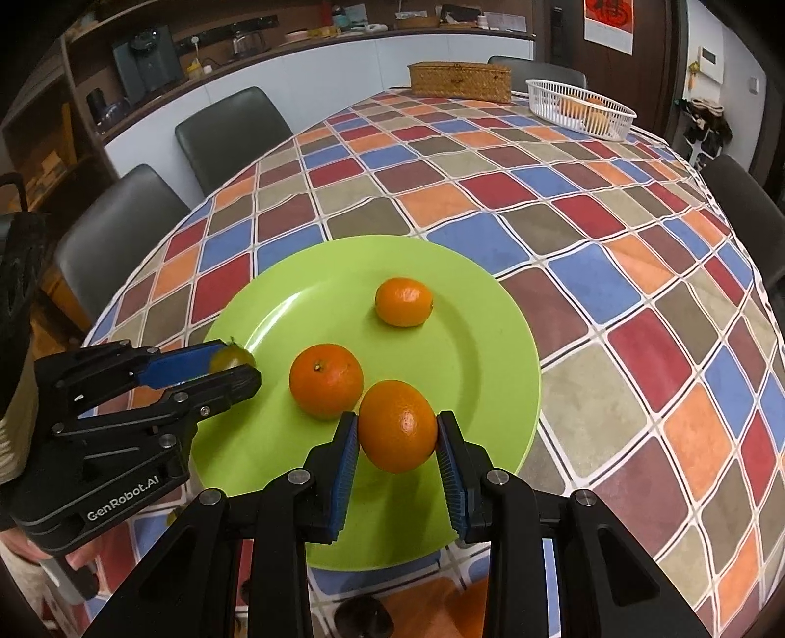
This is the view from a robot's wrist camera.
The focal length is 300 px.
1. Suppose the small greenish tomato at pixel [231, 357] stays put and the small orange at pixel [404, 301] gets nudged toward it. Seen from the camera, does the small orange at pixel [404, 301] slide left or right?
Left.
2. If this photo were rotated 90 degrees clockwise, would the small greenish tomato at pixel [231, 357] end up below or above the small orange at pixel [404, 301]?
Above.
